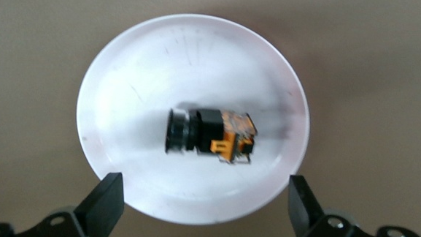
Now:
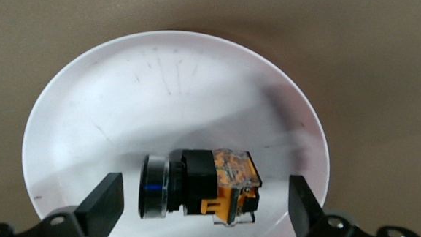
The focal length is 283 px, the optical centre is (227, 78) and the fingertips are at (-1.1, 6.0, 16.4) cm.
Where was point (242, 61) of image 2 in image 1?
[248, 42]
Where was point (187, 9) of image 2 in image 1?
[208, 0]
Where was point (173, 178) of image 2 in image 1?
[191, 125]
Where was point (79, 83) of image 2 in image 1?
[122, 53]
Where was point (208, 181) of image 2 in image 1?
[217, 128]
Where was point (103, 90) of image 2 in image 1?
[140, 59]
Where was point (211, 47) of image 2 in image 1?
[225, 29]
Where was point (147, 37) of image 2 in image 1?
[178, 18]
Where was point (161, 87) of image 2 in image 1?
[184, 59]
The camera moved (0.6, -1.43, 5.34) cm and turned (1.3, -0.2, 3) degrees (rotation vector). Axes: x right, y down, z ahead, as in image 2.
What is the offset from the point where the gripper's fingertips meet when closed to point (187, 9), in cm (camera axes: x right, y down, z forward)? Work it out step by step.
Match in image 1: (208, 0)
Lens distortion: small
Without the rotation = (208, 0) rotated by (-1.3, 0.2, -3) degrees = (205, 8)
Shift in x = 205 - 187 = 18 px
Pixels from centre = 205 - 227 = -22 px
Depth = (focal length × move right - pixels from centre × move ahead) / shift = (283 × 0.6 - (-22) × 5.34) / 18 = (169.8 - (-117.48)) / 18 = 287.28 / 18 = 16.0 cm
Right of the camera = (x - centre x) × depth / focal length = (187 - 227) × 16.0 / 283 = -2.3 cm
Down from the camera = (y - centre y) × depth / focal length = (9 - 78) × 16.0 / 283 = -3.9 cm
From the fingertips = (right, down, depth) - fingertips = (-2.3, -3.9, 16.0) - (-1.1, 6.0, 16.4) = (-1.2, -9.9, -0.4) cm
If I closed now, would that point be between the fingertips? no
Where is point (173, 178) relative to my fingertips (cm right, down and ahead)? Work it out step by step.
Match in image 1: (191, 125)
Lens distortion: small
Without the rotation = (191, 125) rotated by (-1.3, 0.2, -3) degrees = (195, 133)
Shift in y = 133 - 178 = -45 px
Pixels from centre = 133 - 78 = 55 px
Depth = (focal length × move down - pixels from centre × move ahead) / shift = (283 × (-1.43) - 55 × 5.34) / (-45) = (-404.69 - 293.7) / (-45) = -698.39 / (-45) = 15.5 cm
Right of the camera = (x - centre x) × depth / focal length = (173 - 227) × 15.5 / 283 = -3.0 cm
Down from the camera = (y - centre y) × depth / focal length = (178 - 78) × 15.5 / 283 = 5.5 cm
From the fingertips = (right, down, depth) - fingertips = (-3.0, 5.5, 15.5) - (-1.1, 6.0, 16.4) = (-1.9, -0.5, -0.9) cm
If I closed now, would that point be between the fingertips? yes
